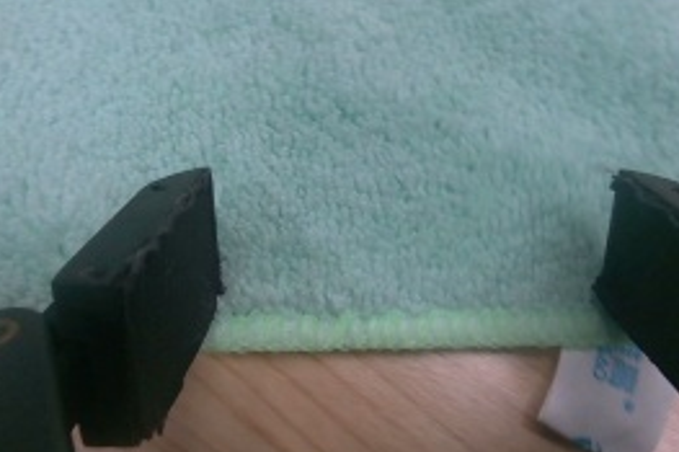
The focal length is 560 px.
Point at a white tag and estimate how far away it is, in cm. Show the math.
Location: (613, 396)
Edge pixels: (557, 372), (663, 425)
Apparent size = √((663 - 557)² + (425 - 372)²) = 119 px
Real size ≈ 2.0 cm
Distance = focal length × real size / apparent size = 560 × 2.0 / 119 = 9.4 cm
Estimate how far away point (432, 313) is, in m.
0.104
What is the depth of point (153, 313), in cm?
6.7
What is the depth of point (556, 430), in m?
0.097
